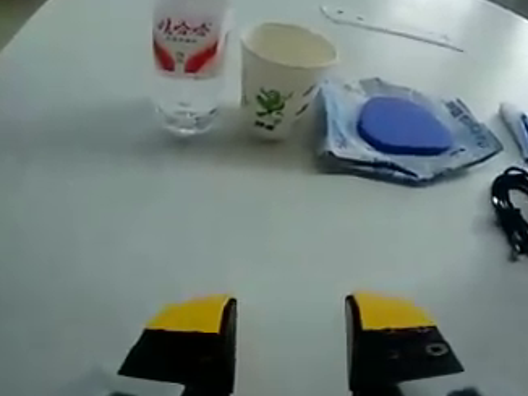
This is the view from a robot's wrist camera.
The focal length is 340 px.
To reach the bag at pixel (399, 129) from the image centre, should the gripper move away from or towards the image's left edge?
=> Away from
If this photo were placed immediately to the left of another photo, would the bag at pixel (399, 129) be closer to the join than to this photo's outer edge?
=> Yes
